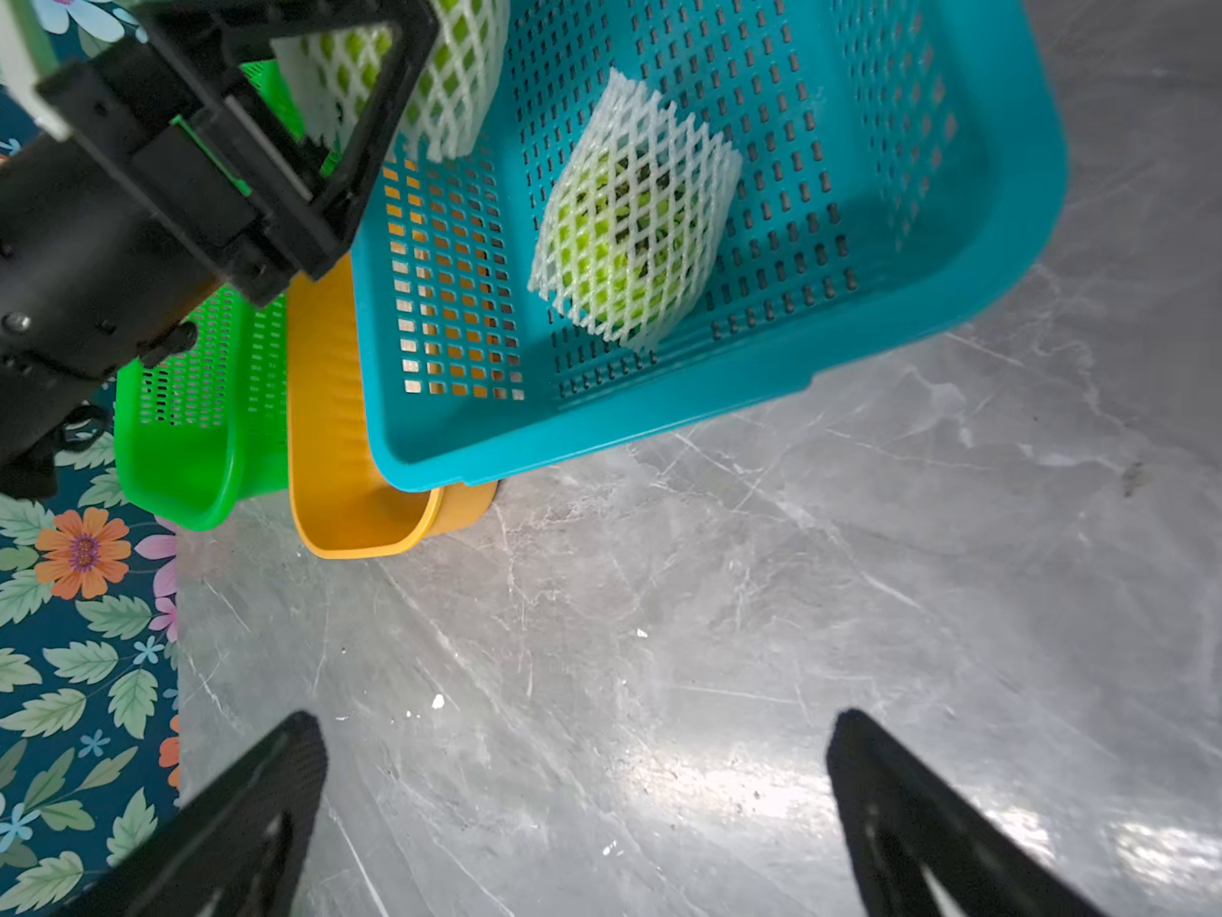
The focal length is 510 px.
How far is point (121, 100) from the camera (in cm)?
12.9
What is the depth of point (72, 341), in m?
0.15
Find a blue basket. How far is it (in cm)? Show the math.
Position in the image: (882, 106)
Opposite edges: (356, 283), (1045, 82)
Apparent size = sqrt((1045 - 356)^2 + (283 - 82)^2) = 718 px
Real size: about 25.3 cm
Distance from the camera = focal length * real size / apparent size = 510 * 25.3 / 718 = 18.0 cm
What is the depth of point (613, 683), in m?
0.29
